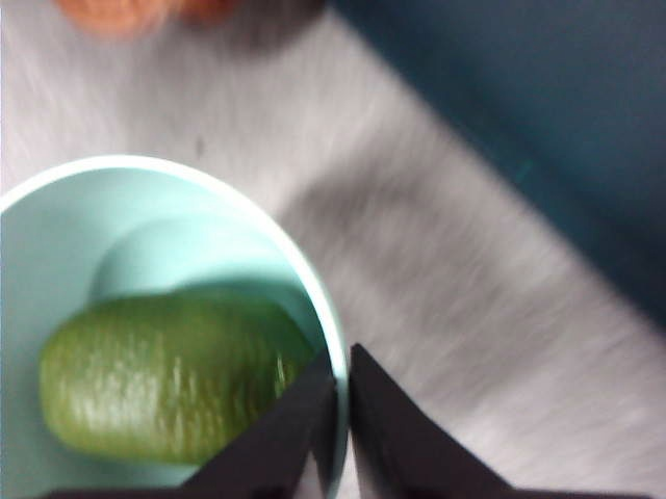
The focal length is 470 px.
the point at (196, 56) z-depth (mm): 226
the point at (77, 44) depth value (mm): 244
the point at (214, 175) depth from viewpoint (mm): 223
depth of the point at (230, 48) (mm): 221
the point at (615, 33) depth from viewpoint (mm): 175
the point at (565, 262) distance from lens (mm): 182
